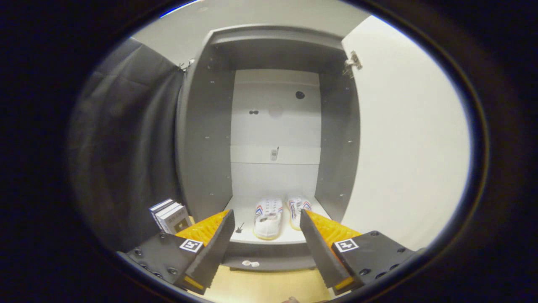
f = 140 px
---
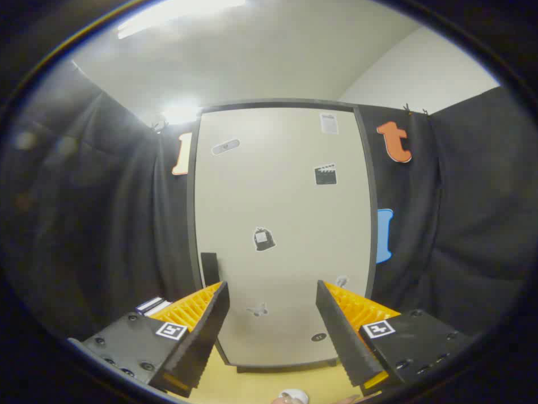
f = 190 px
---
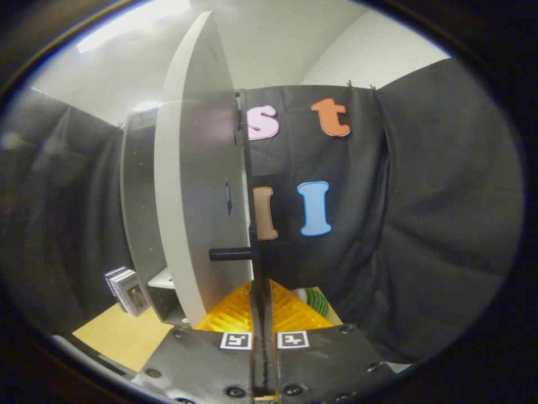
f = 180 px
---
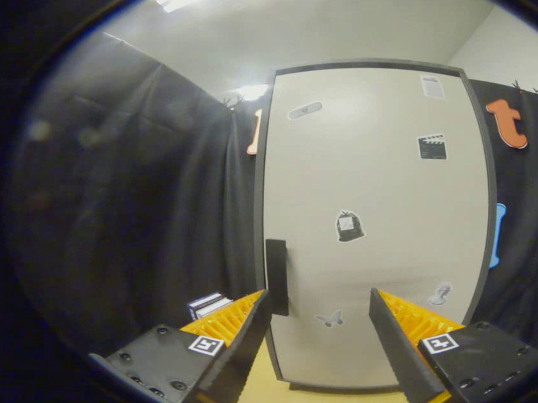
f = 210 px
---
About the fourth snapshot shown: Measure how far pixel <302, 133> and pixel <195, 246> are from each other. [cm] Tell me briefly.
~83.3 cm
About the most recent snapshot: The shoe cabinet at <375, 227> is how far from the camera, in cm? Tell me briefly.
Close to 24.5 cm.
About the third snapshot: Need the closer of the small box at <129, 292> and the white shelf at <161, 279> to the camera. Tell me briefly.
Pretty sure it's the white shelf.
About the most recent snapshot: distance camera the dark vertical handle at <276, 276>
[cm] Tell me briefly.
About 29.1 cm.
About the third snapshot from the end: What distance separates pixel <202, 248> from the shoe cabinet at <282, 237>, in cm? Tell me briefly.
My estimate is 15.1 cm.
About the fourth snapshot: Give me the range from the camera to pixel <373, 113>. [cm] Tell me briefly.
Around 25.4 cm.
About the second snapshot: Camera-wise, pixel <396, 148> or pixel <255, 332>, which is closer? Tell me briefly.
Pixel <255, 332>, I think.
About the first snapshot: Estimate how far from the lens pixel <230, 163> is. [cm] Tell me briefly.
Pixel <230, 163> sits about 53.2 cm away.
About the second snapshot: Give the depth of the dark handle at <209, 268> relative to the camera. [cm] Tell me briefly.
I'd estimate 31.1 cm.
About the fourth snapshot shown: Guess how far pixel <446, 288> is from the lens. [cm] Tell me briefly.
Close to 18.6 cm.
